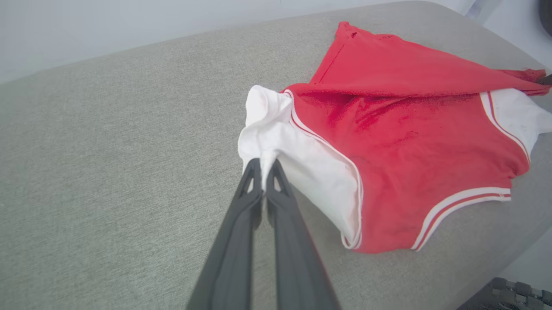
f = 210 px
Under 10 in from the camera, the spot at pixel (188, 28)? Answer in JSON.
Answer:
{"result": false}
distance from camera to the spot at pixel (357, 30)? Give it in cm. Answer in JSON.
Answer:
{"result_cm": 37.4}
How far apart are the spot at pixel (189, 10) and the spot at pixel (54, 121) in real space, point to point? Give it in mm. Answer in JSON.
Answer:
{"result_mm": 388}
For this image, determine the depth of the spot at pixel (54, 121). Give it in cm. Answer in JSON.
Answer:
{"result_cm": 25.5}
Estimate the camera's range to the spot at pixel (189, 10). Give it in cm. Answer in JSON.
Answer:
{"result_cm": 49.7}
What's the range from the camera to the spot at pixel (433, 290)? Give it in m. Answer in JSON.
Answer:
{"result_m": 0.183}
